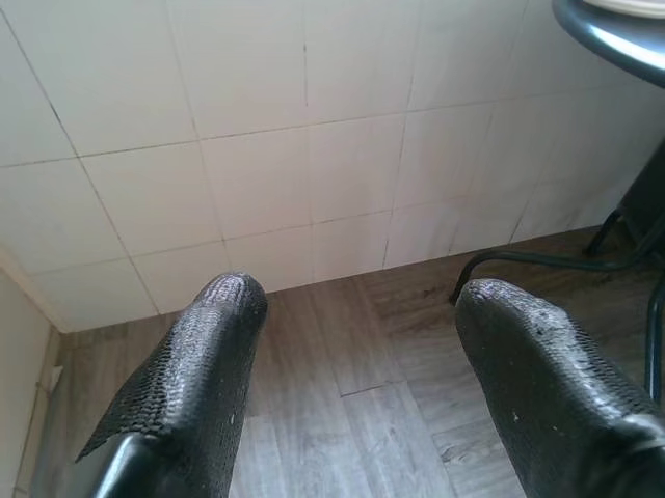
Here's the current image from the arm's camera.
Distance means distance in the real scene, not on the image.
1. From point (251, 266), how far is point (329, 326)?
I get 21.5 cm.
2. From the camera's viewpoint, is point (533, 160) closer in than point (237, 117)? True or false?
false
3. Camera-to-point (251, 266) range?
It's roughly 91.6 cm from the lens.
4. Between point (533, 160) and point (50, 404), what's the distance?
Close to 111.5 cm.
